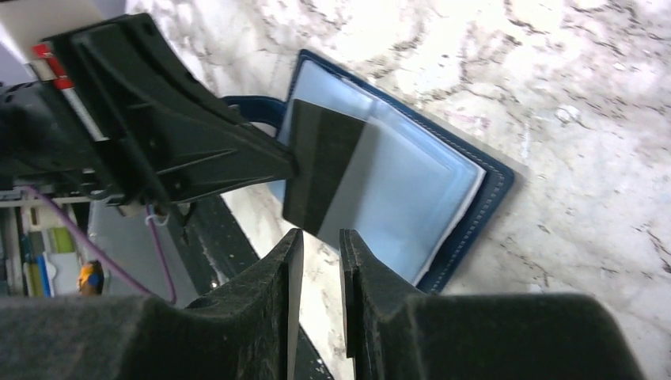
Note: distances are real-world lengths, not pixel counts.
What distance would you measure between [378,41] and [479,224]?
114 millimetres

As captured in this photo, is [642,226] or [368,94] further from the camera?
[368,94]

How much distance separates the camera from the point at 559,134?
135 mm

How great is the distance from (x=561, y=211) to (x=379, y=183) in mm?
85

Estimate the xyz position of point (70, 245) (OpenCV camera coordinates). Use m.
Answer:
(-1.596, 0.317, 2.018)

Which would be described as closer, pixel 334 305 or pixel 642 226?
pixel 642 226

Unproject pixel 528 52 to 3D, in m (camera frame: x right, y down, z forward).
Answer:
(0.079, -0.058, 0.141)

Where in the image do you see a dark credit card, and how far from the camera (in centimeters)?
(320, 162), 20.3 centimeters

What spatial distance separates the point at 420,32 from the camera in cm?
17.4

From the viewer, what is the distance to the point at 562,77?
13.3 cm

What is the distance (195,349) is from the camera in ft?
0.140

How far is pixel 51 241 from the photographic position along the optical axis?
201.7 cm

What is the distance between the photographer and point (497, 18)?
0.148 metres

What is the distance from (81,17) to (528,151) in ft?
0.730

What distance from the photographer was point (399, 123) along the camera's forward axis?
0.582ft

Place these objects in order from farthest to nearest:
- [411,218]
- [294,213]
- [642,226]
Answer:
[294,213], [411,218], [642,226]

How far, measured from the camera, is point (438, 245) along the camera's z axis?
16.3 cm

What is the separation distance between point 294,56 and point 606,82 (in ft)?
0.608
